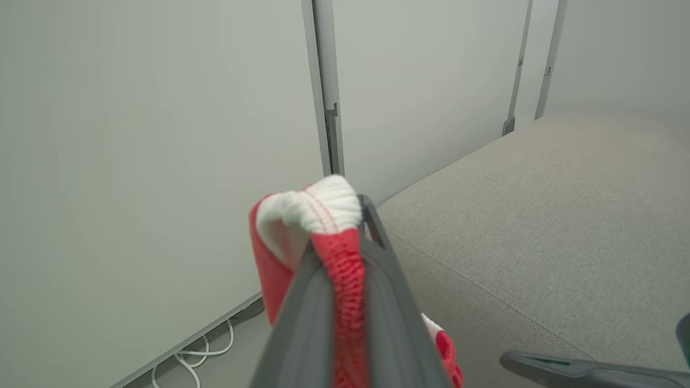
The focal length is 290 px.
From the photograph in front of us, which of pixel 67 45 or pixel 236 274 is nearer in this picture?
pixel 67 45

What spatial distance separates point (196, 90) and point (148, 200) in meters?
0.213

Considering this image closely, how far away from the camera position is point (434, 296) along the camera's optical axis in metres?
0.450

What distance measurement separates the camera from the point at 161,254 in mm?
573

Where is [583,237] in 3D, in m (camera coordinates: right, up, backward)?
(0.356, -0.065, -0.415)

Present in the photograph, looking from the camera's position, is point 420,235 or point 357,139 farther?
point 357,139

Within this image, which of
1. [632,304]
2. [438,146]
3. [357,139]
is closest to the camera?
[632,304]

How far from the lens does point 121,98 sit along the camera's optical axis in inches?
17.73

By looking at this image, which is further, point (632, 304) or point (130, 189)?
point (130, 189)

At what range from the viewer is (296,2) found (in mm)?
571

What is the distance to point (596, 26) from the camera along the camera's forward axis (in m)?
0.965

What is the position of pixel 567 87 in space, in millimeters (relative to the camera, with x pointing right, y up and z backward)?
(921, 442, -1133)

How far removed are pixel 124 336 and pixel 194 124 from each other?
44.1 cm

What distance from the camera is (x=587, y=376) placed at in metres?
0.114

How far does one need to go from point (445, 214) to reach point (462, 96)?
701mm

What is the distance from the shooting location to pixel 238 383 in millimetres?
649

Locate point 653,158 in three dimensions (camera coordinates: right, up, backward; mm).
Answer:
(691, 78, -597)

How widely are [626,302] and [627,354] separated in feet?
0.214

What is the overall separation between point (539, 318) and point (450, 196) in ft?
0.867

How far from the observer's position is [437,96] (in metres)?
0.952

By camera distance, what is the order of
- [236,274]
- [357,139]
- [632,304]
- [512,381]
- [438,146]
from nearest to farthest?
[632,304]
[512,381]
[236,274]
[357,139]
[438,146]

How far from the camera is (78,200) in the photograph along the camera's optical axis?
45.9 cm

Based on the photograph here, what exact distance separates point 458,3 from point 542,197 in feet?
2.231
